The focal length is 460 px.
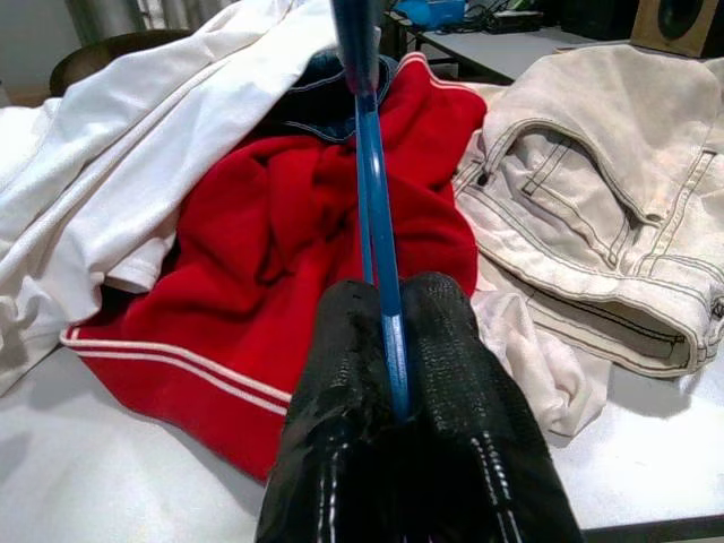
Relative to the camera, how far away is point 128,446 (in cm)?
21.0

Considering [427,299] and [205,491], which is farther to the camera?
[205,491]

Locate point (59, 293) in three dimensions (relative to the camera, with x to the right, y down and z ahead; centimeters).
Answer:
(-16.7, 1.5, 25.1)

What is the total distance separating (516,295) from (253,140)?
0.603 ft

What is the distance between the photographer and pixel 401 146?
265mm

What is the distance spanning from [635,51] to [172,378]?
0.394 m

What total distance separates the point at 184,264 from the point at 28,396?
10.3 cm

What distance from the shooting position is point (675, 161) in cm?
33.1

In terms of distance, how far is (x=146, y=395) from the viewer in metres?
0.214

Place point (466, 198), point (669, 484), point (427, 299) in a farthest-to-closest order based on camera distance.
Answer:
point (466, 198) > point (669, 484) > point (427, 299)

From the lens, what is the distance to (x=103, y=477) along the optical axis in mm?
197

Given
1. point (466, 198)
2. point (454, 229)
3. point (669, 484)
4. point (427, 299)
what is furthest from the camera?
point (466, 198)

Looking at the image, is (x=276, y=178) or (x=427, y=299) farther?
(x=276, y=178)

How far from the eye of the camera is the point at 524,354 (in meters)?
0.200

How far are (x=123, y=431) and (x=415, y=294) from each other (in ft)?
0.644

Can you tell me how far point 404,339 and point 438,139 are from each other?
0.233 meters

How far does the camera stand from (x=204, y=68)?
0.929ft

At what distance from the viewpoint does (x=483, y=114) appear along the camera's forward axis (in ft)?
1.053

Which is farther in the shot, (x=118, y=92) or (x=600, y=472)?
(x=118, y=92)

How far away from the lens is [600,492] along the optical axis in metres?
0.179

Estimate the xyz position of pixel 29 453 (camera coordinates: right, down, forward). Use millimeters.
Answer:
(-153, 86, 211)

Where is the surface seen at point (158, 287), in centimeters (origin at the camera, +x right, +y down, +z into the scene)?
(-10.8, 1.1, 24.2)

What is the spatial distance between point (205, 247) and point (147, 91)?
10.0cm
